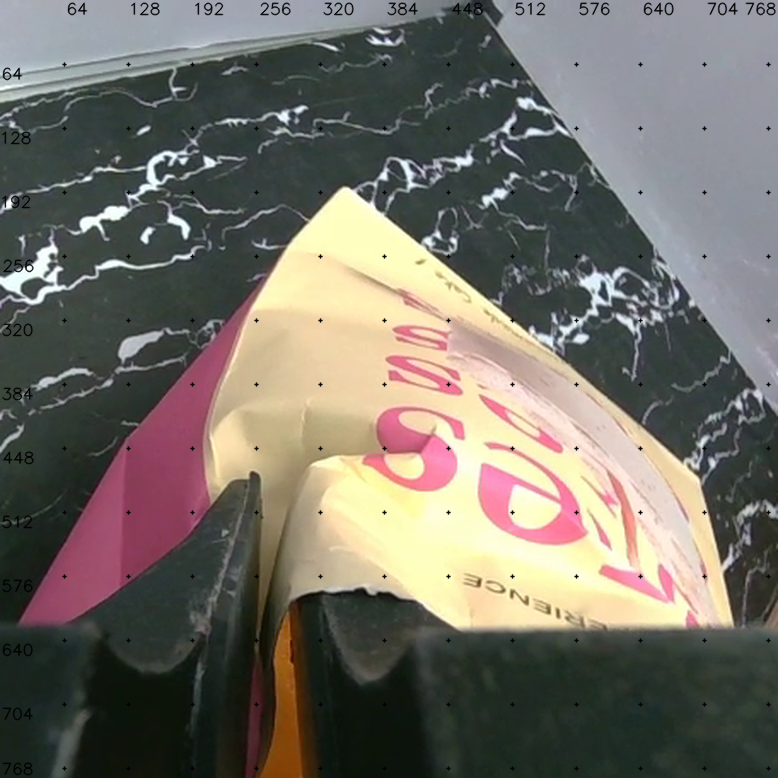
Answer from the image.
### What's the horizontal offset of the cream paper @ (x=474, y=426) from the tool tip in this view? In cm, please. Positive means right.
4

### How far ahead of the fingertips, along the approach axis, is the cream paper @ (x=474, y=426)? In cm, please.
1

